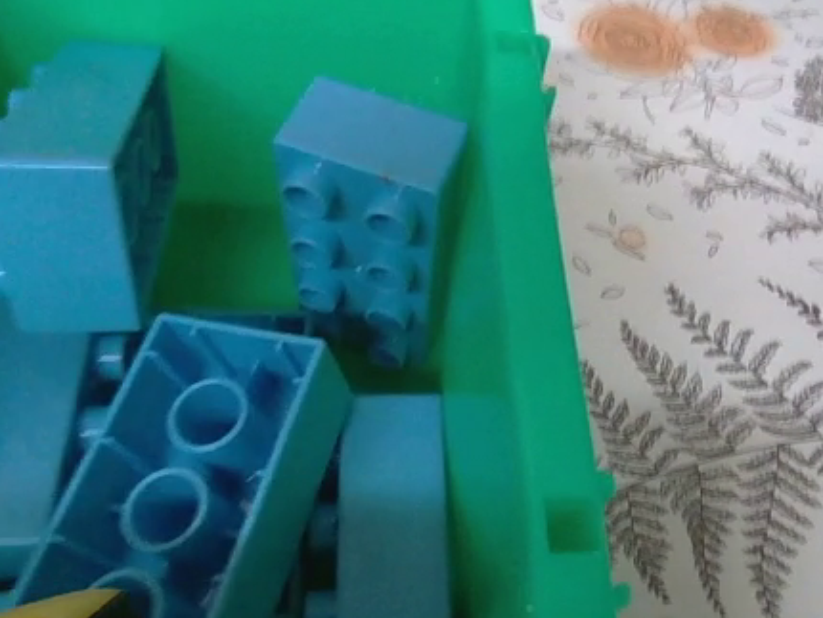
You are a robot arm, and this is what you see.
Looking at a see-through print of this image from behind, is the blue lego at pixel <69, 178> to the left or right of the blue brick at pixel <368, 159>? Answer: Right.
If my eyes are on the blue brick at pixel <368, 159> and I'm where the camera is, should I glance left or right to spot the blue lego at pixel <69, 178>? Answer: Left.
